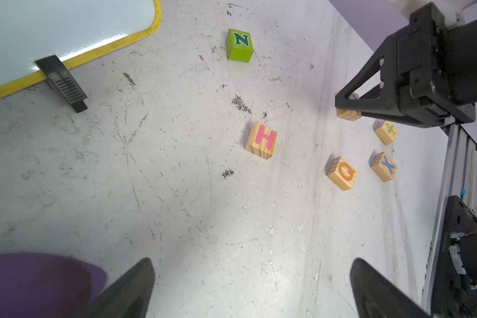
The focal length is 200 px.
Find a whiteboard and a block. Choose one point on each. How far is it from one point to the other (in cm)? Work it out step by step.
Whiteboard: at (39, 22), depth ≈ 13.5 cm
Block: at (239, 39), depth ≈ 24.5 cm
Gap across the image ≈ 13.9 cm
Depth gap = 24.5 − 13.5 = 11.0 cm
Straight-line distance = √(gap across the image² + depth gap²) = √(13.9² + 11.0²) = 17.7 cm
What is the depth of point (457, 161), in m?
0.407
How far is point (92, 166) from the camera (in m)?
0.160
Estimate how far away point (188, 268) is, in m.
0.165
